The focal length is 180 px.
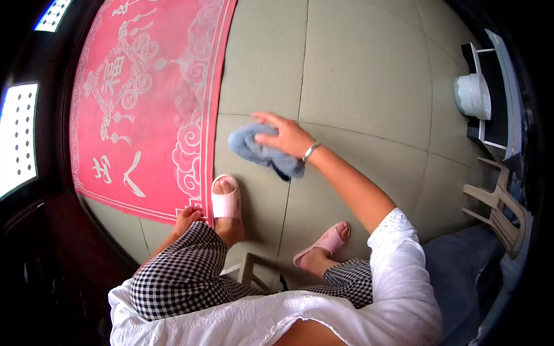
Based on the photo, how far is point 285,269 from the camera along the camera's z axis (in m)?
0.65

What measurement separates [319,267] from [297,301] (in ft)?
1.16

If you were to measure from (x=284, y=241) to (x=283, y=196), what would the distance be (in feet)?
0.60

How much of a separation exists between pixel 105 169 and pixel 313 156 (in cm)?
84.4

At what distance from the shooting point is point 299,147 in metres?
0.34

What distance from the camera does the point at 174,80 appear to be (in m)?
0.48

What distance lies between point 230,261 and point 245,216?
369 mm

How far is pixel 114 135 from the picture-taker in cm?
50.8

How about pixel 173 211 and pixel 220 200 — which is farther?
pixel 173 211

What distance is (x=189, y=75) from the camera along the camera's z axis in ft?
1.56

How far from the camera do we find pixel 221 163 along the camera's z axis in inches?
21.59

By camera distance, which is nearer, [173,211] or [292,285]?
[173,211]

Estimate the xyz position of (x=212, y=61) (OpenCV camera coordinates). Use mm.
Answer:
(-179, -343, 464)

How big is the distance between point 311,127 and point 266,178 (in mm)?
213

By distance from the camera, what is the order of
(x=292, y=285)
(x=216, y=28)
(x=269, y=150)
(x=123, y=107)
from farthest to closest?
(x=292, y=285)
(x=123, y=107)
(x=216, y=28)
(x=269, y=150)

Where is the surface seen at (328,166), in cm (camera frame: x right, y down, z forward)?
(10.8, -0.7, 31.3)

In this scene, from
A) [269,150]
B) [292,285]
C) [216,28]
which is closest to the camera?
[269,150]

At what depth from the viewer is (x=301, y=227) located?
607 millimetres

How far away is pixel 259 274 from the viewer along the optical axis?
62.8 cm

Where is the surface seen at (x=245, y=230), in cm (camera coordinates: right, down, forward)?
(-8.4, 21.2, 59.9)

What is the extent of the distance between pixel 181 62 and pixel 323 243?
0.79 m

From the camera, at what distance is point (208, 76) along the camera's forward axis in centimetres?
47.5

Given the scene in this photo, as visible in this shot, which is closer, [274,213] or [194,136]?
[194,136]
